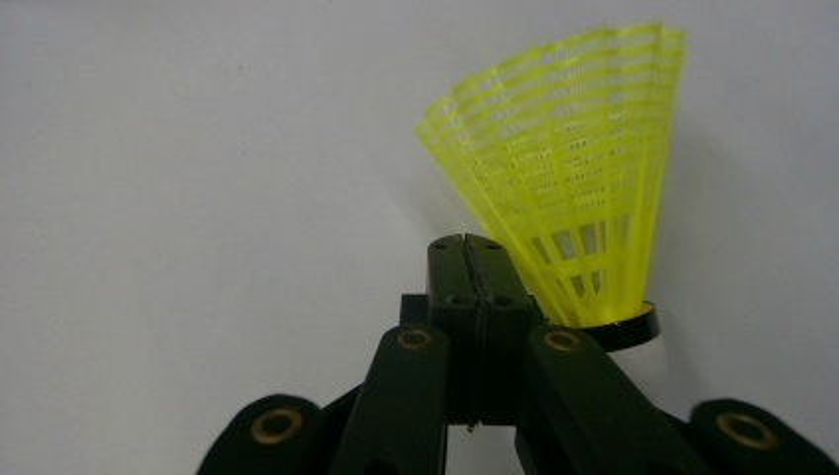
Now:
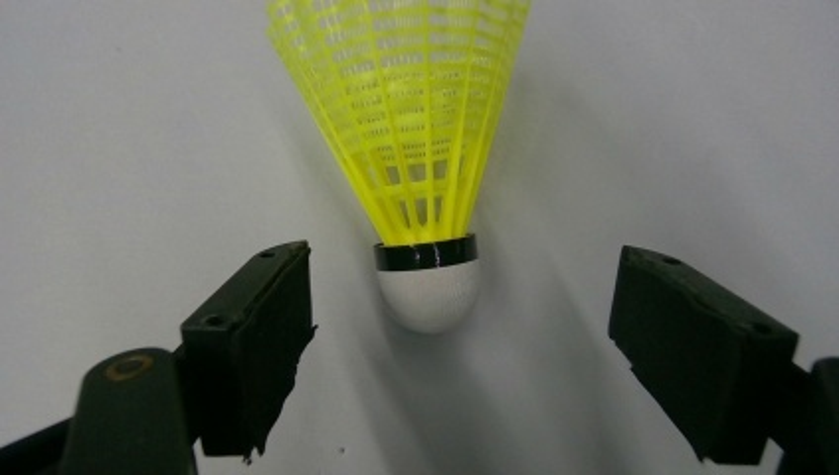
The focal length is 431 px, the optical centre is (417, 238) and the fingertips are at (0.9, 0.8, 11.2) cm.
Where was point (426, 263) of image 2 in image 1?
[618, 345]
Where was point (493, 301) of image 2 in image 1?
[683, 377]
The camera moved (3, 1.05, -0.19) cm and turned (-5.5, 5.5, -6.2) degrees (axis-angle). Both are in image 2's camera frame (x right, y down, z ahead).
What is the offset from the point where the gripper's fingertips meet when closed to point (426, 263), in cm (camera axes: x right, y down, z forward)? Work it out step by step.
Match in image 1: (618, 345)
Lens distortion: small
With the camera's turn undone = (618, 345) rotated by (5.5, -5.5, 6.2) degrees = (557, 316)
Parallax in x = 557 - 426 = 131 px
Pixels from centre = 557 - 417 = 140 px
Depth = (focal length · move right - pixels from centre · move ahead) / parallax = (431 · 3 - 140 · (-0.19)) / 131 = (1293 - (-26.6)) / 131 = 1319.6 / 131 = 10.1 cm
Right of the camera = (x - centre x) · depth / focal length = (426 - 417) · 10.1 / 431 = 0.2 cm
Down from the camera = (y - centre y) · depth / focal length = (263 - 238) · 10.1 / 431 = 0.6 cm
From the fingertips = (right, down, depth) - fingertips = (0.2, 0.6, 10.1) - (0.9, 0.8, 11.2) = (-0.7, -0.2, -1.1) cm
Would the fingertips close on that exact spot? yes
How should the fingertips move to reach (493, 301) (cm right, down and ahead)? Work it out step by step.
Match in image 1: (683, 377)
Lens distortion: small
With the camera's turn undone = (683, 377) rotated by (5.5, -5.5, 6.2) degrees = (610, 350)
Parallax in x = 610 - 493 = 117 px
Pixels from centre = 610 - 417 = 193 px
Depth = (focal length · move right - pixels from centre · move ahead) / parallax = (431 · 3 - 193 · (-0.19)) / 117 = (1293 - (-36.67)) / 117 = 1329.67 / 117 = 11.4 cm
Right of the camera = (x - centre x) · depth / focal length = (493 - 417) · 11.4 / 431 = 2.0 cm
Down from the camera = (y - centre y) · depth / focal length = (301 - 238) · 11.4 / 431 = 1.7 cm
From the fingertips = (right, down, depth) - fingertips = (2.0, 1.7, 11.4) - (0.9, 0.8, 11.2) = (1.1, 0.9, 0.2) cm
Would the fingertips close on that exact spot? yes
